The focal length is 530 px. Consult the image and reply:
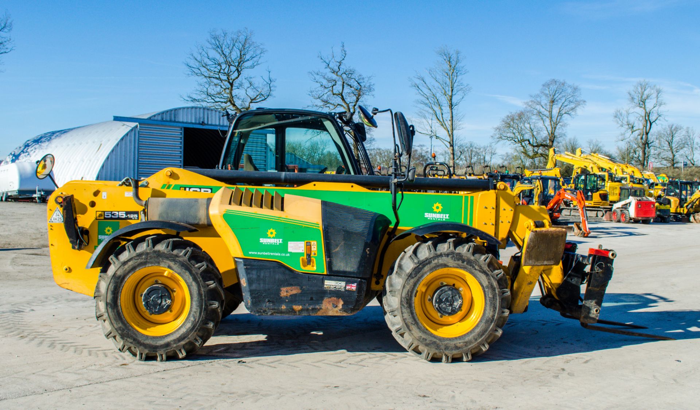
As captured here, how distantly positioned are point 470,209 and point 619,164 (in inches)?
1317

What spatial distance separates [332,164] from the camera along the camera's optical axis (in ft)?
18.4

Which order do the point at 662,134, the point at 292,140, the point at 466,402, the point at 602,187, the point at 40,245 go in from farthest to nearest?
1. the point at 662,134
2. the point at 602,187
3. the point at 40,245
4. the point at 292,140
5. the point at 466,402

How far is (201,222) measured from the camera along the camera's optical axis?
15.4 ft

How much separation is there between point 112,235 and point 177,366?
1259mm

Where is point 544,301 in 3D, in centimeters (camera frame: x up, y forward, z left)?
(-99, 545, -199)

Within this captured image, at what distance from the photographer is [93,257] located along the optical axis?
4.68 m

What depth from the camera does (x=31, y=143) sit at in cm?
3156

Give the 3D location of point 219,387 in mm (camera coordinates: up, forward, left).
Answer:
(-1362, 3963, 974)

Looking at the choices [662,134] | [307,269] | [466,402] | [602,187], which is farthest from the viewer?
[662,134]

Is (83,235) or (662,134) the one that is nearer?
(83,235)

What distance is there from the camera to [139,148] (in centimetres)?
2325

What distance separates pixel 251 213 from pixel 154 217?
3.10ft

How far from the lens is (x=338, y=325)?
593 centimetres

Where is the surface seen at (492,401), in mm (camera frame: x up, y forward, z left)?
(-1403, 3789, -1015)

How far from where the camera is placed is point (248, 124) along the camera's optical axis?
18.8 feet

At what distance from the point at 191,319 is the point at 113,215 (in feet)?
4.46

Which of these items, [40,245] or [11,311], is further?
[40,245]

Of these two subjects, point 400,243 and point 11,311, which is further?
point 11,311

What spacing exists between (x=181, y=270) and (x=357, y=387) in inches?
69.3

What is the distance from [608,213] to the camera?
27500mm

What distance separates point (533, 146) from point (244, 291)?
163 ft

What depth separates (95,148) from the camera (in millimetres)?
24031
